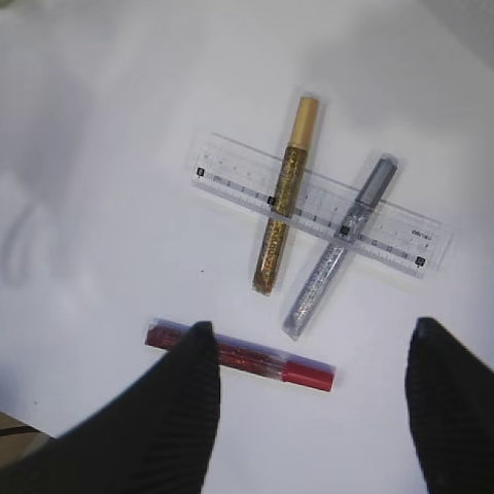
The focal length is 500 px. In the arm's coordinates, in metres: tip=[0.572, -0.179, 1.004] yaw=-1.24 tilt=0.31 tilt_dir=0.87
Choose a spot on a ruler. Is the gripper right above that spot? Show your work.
Ruler: pixel (318, 204)
Where the gripper would land: (356, 217)
Offset right in the picture ≈ -0.025 m
Offset up in the picture ≈ 0.007 m
Picture right, in the arm's axes = (cos(yaw), sin(yaw)) = (cos(-1.24), sin(-1.24)) = (0.325, -0.946)
Picture up, in the arm's axes = (-sin(yaw), cos(yaw)) = (0.946, 0.325)
Move = offset right · picture right + offset up · picture up = -0.025 · (0.325, -0.946) + 0.007 · (0.946, 0.325) = (-0.002, 0.026) m
New position = tip + move = (0.572, -0.179) + (-0.002, 0.026) = (0.570, -0.153) m
Distance to move = √((-0.002)² + 0.026²) = 0.026 m
Lined up (within 0.02 m)? 0.026 ≥ 0.02, so no
